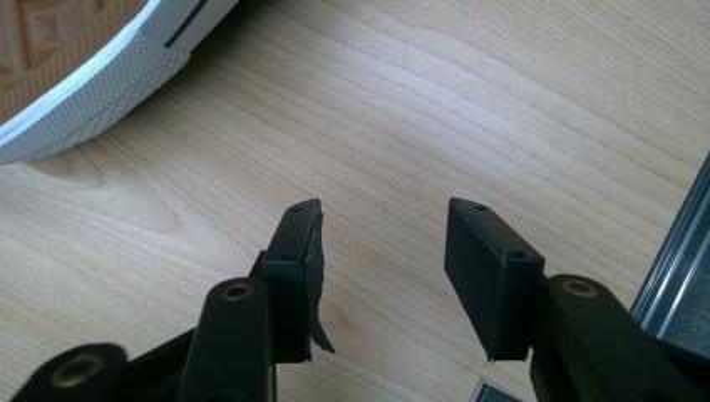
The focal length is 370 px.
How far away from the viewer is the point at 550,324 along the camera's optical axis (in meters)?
0.066

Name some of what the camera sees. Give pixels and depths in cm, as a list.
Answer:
- metal rail (682, 252): 15.6 cm
- matching shoe (92, 82): 10.0 cm

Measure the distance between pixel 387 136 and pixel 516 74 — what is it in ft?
0.208

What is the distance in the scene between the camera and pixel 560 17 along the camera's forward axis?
6.32 inches

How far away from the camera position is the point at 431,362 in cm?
14.9

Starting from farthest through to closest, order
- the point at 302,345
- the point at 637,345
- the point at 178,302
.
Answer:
the point at 178,302
the point at 302,345
the point at 637,345

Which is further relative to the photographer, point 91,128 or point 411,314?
point 411,314

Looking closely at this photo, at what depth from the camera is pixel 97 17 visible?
0.314ft

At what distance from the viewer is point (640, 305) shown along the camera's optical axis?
0.154 meters

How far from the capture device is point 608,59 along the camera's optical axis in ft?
0.526

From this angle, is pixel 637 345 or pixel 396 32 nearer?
pixel 637 345

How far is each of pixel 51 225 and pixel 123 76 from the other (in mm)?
84

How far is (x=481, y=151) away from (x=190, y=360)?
13.7 cm

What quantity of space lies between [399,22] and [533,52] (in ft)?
0.198

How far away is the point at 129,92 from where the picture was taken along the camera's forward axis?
11.1 centimetres

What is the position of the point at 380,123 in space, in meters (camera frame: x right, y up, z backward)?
(0.011, 0.033, -0.154)

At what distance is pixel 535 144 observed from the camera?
156 millimetres

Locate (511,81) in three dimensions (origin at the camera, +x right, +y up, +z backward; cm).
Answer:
(6.8, 5.2, -15.8)
